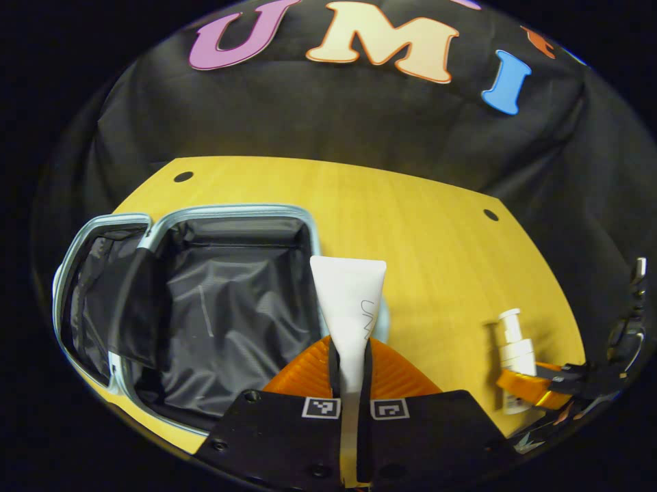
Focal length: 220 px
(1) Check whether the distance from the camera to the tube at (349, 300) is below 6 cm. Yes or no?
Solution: no
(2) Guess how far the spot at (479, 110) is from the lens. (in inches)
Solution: approx. 14.4 in
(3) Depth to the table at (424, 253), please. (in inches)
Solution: approx. 14.3 in
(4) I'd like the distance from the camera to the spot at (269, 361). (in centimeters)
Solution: approx. 21.4 cm
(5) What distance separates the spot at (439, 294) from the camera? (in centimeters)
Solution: approx. 30.1 cm
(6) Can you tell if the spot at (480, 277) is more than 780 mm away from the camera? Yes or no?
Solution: no
